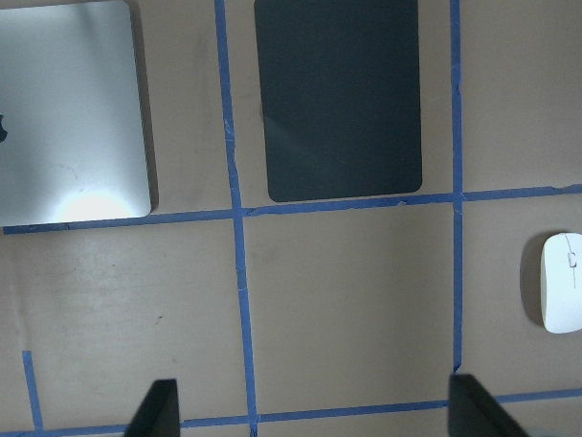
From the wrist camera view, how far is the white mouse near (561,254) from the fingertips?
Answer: ~42.3 centimeters
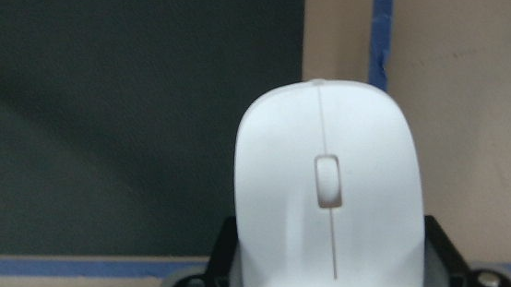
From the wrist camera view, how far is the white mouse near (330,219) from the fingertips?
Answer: ~3.4 centimeters
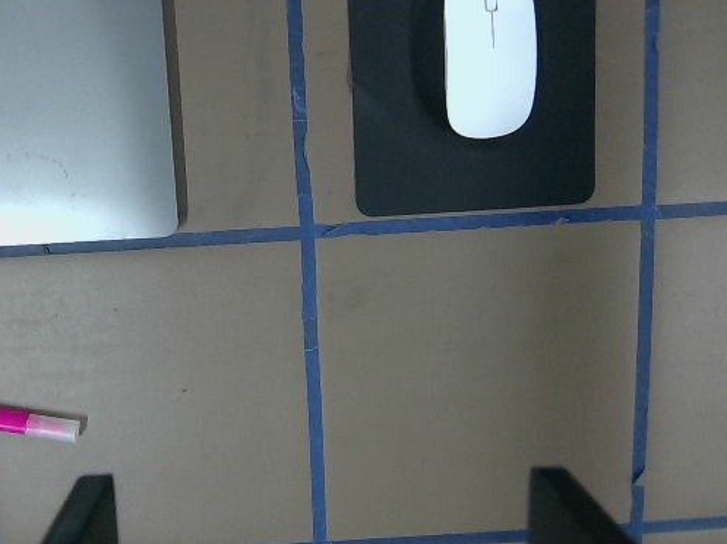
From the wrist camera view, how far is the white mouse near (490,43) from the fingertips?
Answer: ~34.7 centimeters
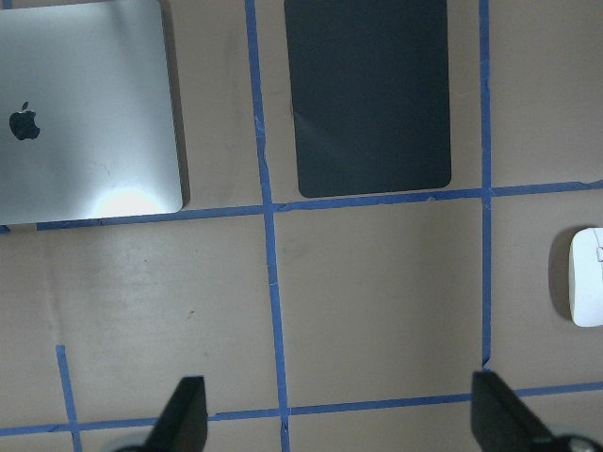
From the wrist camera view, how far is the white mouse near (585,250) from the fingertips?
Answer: ~42.1 centimeters
